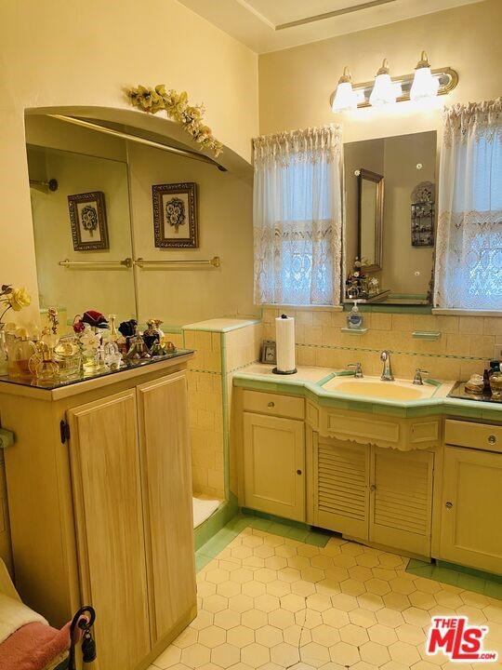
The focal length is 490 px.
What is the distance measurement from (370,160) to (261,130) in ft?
2.45

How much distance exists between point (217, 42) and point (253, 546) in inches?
109

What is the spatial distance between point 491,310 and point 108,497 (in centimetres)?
202

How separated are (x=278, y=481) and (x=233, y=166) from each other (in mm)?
1965

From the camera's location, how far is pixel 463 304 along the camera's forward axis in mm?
2580

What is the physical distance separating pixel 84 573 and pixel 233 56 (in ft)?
8.91

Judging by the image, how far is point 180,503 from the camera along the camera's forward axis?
2.07 m

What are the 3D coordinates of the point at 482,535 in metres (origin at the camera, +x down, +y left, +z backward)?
(0.96, -1.11, -2.36)

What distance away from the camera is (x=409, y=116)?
106 inches

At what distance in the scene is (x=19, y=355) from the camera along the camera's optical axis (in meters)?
1.62

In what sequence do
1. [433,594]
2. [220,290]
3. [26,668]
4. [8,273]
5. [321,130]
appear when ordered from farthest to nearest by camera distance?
[220,290] > [321,130] > [433,594] > [8,273] > [26,668]

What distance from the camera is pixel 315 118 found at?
2934 mm

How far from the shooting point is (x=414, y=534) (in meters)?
2.54

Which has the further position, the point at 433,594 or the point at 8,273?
the point at 433,594

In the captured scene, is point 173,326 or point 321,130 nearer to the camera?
point 321,130

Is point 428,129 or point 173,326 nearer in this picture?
point 428,129

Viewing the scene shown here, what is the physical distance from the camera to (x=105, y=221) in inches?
134

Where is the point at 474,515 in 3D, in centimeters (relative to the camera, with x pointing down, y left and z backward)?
(86, -107, -236)

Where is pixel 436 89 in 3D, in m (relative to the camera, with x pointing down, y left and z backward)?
(-1.25, -0.95, -2.53)

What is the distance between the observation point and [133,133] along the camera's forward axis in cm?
320

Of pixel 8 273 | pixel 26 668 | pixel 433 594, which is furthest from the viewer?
pixel 433 594

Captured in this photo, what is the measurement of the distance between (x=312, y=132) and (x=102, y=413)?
2.07m

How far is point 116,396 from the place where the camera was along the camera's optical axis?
1715 mm
